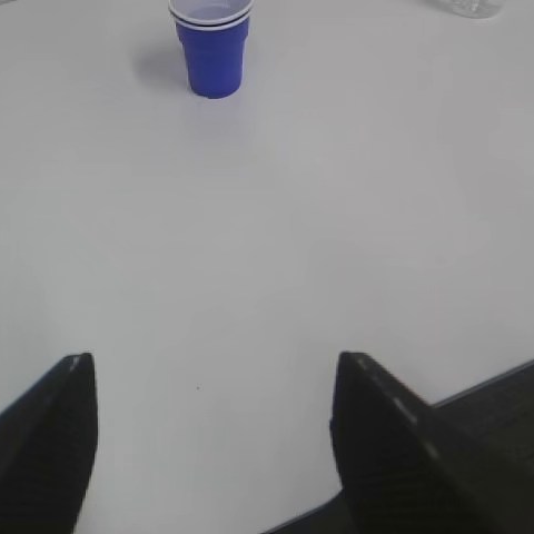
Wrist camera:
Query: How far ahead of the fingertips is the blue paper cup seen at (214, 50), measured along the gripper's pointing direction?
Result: 39.7 centimeters
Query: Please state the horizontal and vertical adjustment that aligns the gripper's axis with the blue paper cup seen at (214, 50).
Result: right by 0.4 centimeters / up by 6.2 centimeters
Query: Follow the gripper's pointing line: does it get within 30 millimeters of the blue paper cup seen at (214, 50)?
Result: no
